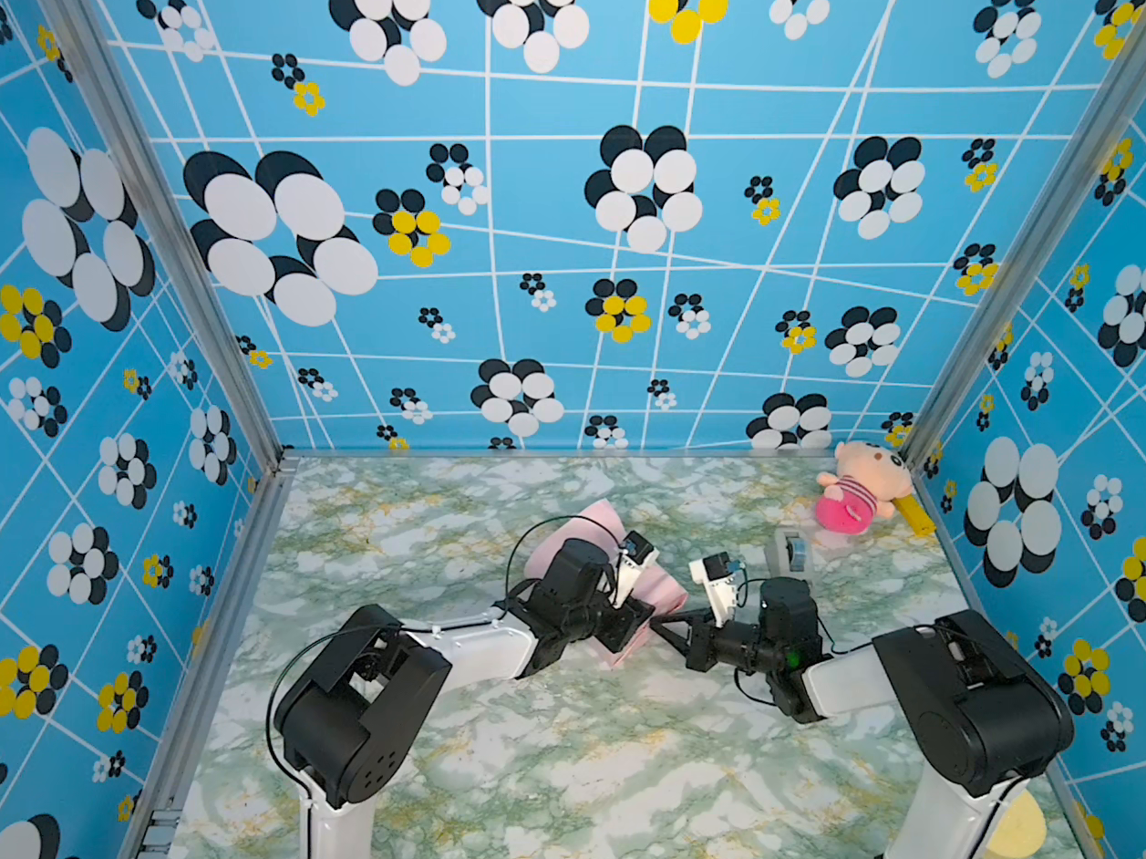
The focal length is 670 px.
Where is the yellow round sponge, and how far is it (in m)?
(1020, 830), 0.791 m
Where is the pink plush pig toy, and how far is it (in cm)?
(867, 481), 109.5 cm
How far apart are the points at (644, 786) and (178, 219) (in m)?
0.98
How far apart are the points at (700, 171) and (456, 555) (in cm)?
65.8
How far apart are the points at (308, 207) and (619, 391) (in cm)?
55.7
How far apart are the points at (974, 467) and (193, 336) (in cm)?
124.1
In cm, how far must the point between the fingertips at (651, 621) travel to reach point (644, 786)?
21.5
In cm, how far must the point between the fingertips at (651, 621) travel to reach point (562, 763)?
22.5
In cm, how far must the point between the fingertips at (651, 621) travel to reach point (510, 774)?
27.9
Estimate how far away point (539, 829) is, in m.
0.83
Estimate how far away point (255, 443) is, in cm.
121.9
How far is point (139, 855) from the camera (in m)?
0.83
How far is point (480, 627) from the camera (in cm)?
63.9
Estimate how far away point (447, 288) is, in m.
1.02
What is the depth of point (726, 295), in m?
1.03
